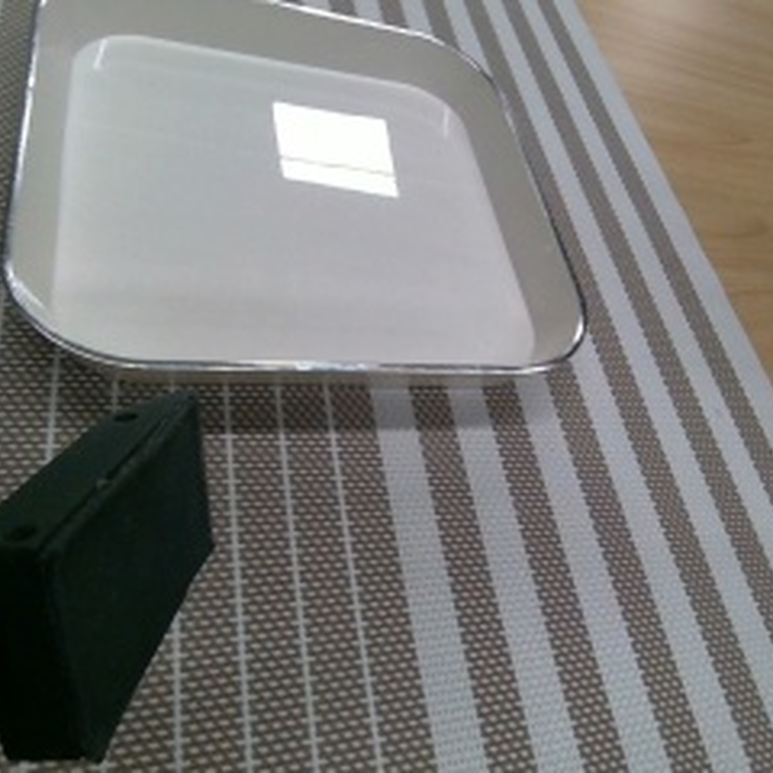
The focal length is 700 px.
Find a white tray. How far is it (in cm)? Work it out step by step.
Pixel: (285, 194)
Edges: (14, 186), (536, 186)
Apparent size = 536 − 14 = 522 px
True size ≈ 15.2 cm
Distance from the camera = focal length × true size ÷ apparent size = 700 × 15.2 ÷ 522 = 20.4 cm
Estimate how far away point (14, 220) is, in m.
0.159
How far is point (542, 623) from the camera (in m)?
0.169
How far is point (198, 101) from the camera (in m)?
0.224
